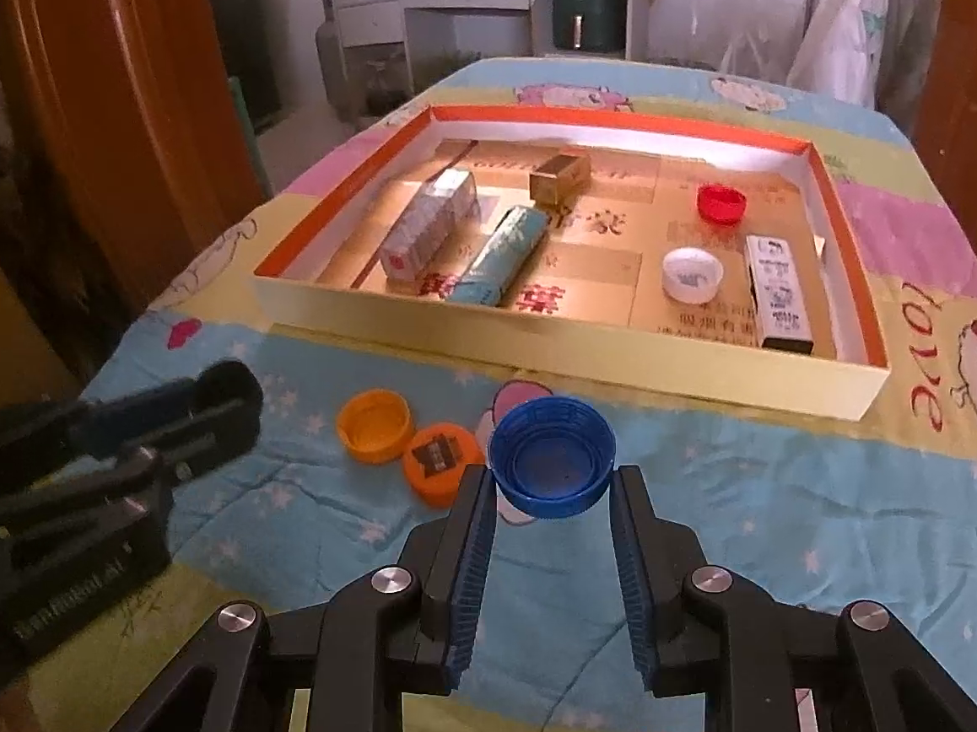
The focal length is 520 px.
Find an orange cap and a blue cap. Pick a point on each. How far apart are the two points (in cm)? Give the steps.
Orange cap: at (437, 459), depth ≈ 18.2 cm
Blue cap: at (549, 454), depth ≈ 12.8 cm
Gap in the image plane ≈ 4.4 cm
Depth gap = 18.2 − 12.8 = 5.4 cm
Straight-line distance = √(gap in the image plane² + depth gap²) = √(4.4² + 5.4²) = 7.0 cm
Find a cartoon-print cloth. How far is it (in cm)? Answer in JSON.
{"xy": [929, 508], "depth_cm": 16.6}
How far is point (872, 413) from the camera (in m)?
0.201
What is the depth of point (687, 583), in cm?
7.4
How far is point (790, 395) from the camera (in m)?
0.197
